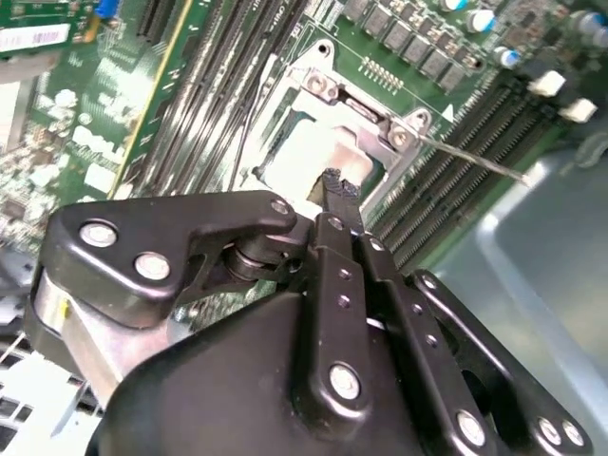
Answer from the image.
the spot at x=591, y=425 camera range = 0.117 m.
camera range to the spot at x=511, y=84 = 0.157 m.
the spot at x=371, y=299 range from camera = 0.104 m.
